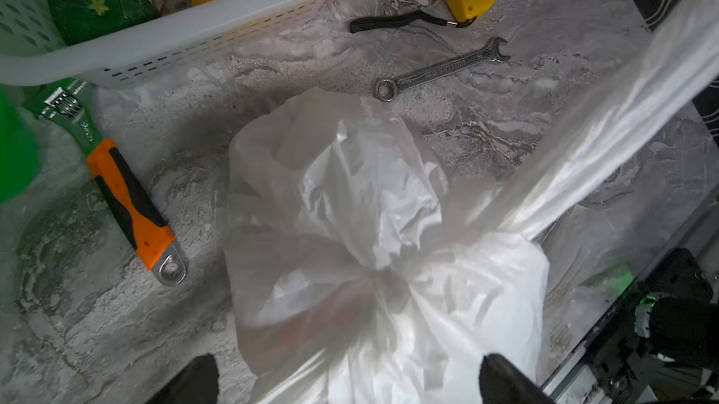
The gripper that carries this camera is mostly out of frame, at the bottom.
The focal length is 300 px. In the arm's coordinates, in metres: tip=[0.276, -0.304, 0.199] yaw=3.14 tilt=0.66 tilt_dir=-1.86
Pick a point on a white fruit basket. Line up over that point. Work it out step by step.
White fruit basket: pixel (14, 44)
Spot straight below the gripper: (324, 332)
Error right in the image ≈ -0.174 m
Error up in the image ≈ 0.148 m
Image right, in the arm's axes = (cos(yaw), sin(yaw)) = (cos(3.14), sin(3.14)) = (-1.000, 0.002)
Image up, in the arm's axes = (-sin(yaw), cos(yaw)) = (-0.002, -1.000)
Move = error right × image right + error up × image up = -0.174 × (-1.000, 0.002) + 0.148 × (-0.002, -1.000) = (0.174, -0.148) m
Target = tip + move = (0.276, -0.304) + (0.174, -0.148) = (0.450, -0.452) m
Length of the move = √(0.174² + (-0.148)²) = 0.228 m
Lined up already (within 0.02 m)? 0.228 ≥ 0.02, so no
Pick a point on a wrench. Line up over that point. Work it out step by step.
Wrench: pixel (387, 87)
Spot straight below the gripper: (324, 332)
Error right in the image ≈ 0.083 m
Error up in the image ≈ 0.194 m
Image right, in the arm's axes = (cos(yaw), sin(yaw)) = (cos(3.14), sin(3.14)) = (-1.000, 0.002)
Image up, in the arm's axes = (-sin(yaw), cos(yaw)) = (-0.002, -1.000)
Move = error right × image right + error up × image up = 0.083 × (-1.000, 0.002) + 0.194 × (-0.002, -1.000) = (-0.083, -0.194) m
Target = tip + move = (0.276, -0.304) + (-0.083, -0.194) = (0.193, -0.498) m
Length of the move = √((-0.083)² + (-0.194)²) = 0.211 m
Lined up already (within 0.02 m)? 0.211 ≥ 0.02, so no
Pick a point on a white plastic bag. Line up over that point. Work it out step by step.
White plastic bag: pixel (387, 269)
Spot straight below the gripper: (324, 332)
Error right in the image ≈ 0.025 m
Error up in the image ≈ 0.029 m
Image right, in the arm's axes = (cos(yaw), sin(yaw)) = (cos(3.14), sin(3.14)) = (-1.000, 0.002)
Image up, in the arm's axes = (-sin(yaw), cos(yaw)) = (-0.002, -1.000)
Move = error right × image right + error up × image up = 0.025 × (-1.000, 0.002) + 0.029 × (-0.002, -1.000) = (-0.025, -0.029) m
Target = tip + move = (0.276, -0.304) + (-0.025, -0.029) = (0.251, -0.333) m
Length of the move = √((-0.025)² + (-0.029)²) = 0.038 m
Lined up already (within 0.02 m)? 0.038 ≥ 0.02, so no
